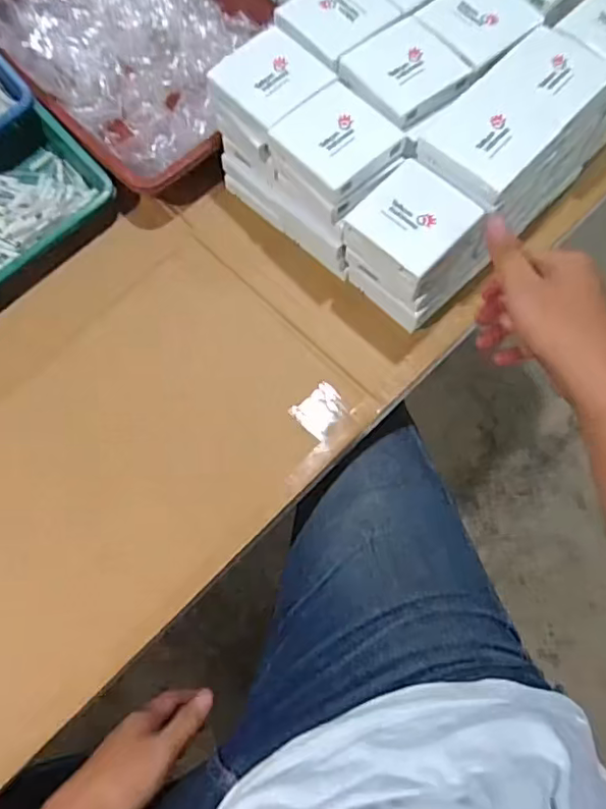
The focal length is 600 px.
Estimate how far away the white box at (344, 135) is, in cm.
51.5
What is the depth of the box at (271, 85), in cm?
54.3
